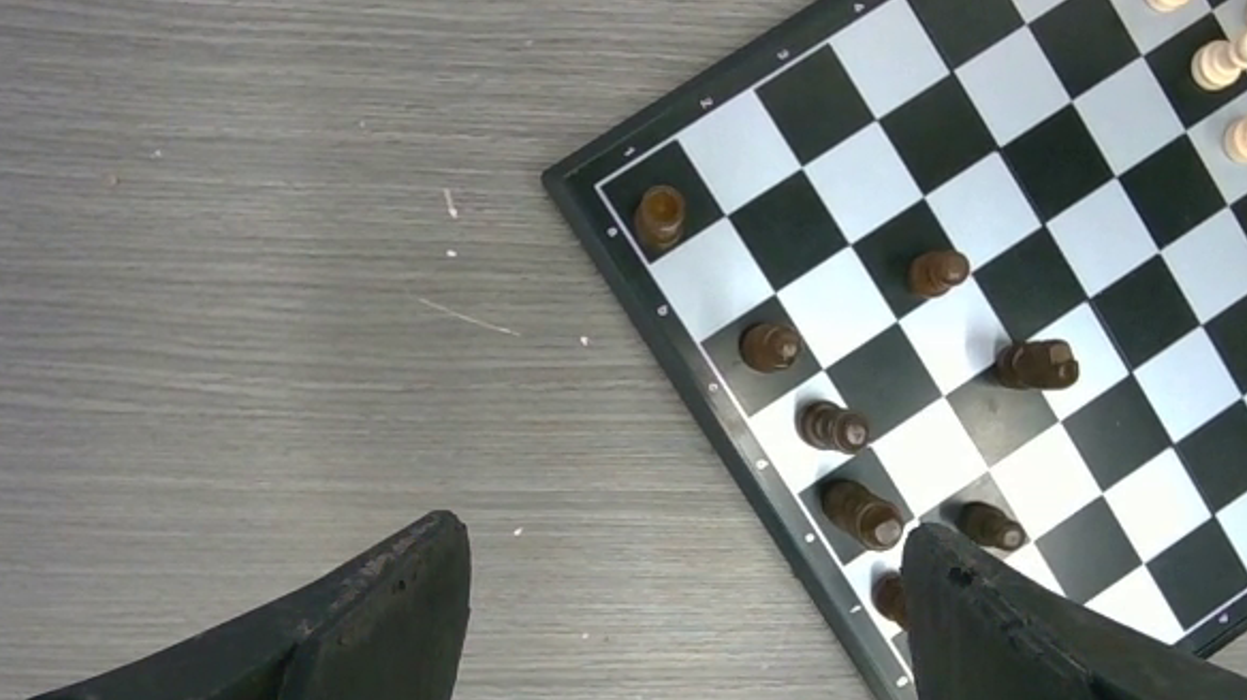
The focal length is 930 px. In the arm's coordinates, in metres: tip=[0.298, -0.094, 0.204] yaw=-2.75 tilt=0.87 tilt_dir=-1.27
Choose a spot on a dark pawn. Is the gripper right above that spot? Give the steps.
Dark pawn: at (1034, 366)
Where the gripper would land: (635, 471)
Offset right in the picture: about 0.129 m
Offset up in the picture: about 0.037 m
Picture right, in the arm's axes = (cos(yaw), sin(yaw)) = (cos(-2.75), sin(-2.75)) = (-0.924, -0.382)
Picture up, in the arm's axes = (-sin(yaw), cos(yaw)) = (0.382, -0.924)
Move = offset right * picture right + offset up * picture up = 0.129 * (-0.924, -0.382) + 0.037 * (0.382, -0.924) = (-0.105, -0.083) m
Goal = tip + move = (0.298, -0.094) + (-0.105, -0.083) = (0.193, -0.177) m
Length of the move = sqrt((-0.105)^2 + (-0.083)^2) = 0.134 m
Lined up (within 0.02 m)? 0.134 >= 0.02, so no
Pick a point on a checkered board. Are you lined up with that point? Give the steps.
Checkered board: at (972, 114)
Where the gripper would land: (635, 471)
Offset right in the picture: about 0.117 m
Offset up in the picture: about 0.127 m
Picture right, in the arm's axes = (cos(yaw), sin(yaw)) = (cos(-2.75), sin(-2.75)) = (-0.924, -0.382)
Picture up, in the arm's axes = (-sin(yaw), cos(yaw)) = (0.382, -0.924)
Move = offset right * picture right + offset up * picture up = 0.117 * (-0.924, -0.382) + 0.127 * (0.382, -0.924) = (-0.060, -0.162) m
Goal = tip + move = (0.298, -0.094) + (-0.060, -0.162) = (0.238, -0.256) m
Length of the move = sqrt((-0.060)^2 + (-0.162)^2) = 0.173 m
Lined up (within 0.02 m)? 0.173 >= 0.02, so no
